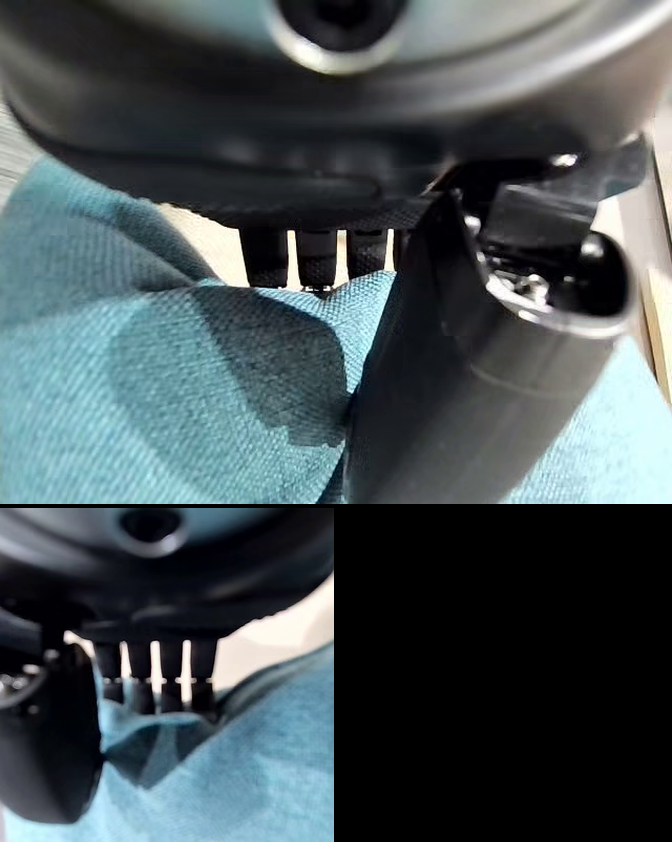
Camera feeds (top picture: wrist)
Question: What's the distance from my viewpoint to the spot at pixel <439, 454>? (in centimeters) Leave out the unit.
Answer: 7.2

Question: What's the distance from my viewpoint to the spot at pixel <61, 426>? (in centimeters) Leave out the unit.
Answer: 7.2

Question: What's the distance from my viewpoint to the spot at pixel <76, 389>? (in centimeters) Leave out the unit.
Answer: 7.6

